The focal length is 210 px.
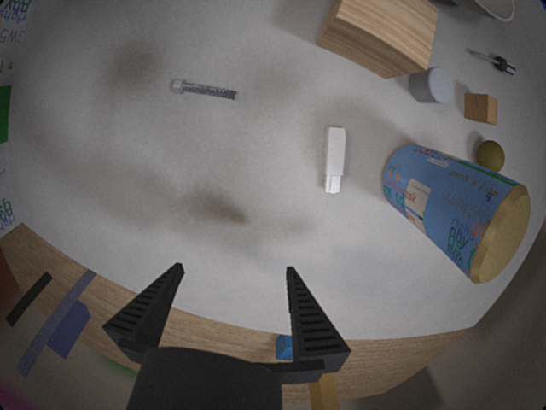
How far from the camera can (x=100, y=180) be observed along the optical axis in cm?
16.9

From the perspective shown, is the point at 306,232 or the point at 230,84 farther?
the point at 306,232

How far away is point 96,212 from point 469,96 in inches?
17.01

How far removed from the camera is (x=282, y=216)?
18.9 centimetres

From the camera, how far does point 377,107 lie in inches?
5.90

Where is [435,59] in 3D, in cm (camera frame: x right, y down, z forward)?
(15.9, -14.2, 12.6)

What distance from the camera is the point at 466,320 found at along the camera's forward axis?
1.078ft

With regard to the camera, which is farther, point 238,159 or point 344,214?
point 344,214

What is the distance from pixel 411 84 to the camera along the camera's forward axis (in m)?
0.134

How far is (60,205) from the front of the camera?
17.8 cm

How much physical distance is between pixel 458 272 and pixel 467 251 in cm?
27.8

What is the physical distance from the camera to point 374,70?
132 mm

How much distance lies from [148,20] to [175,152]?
13.3 centimetres

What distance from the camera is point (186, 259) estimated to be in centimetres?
20.7

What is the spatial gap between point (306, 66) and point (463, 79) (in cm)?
18.2

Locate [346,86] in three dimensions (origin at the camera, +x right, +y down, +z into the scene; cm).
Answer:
(6.0, -9.5, 14.4)
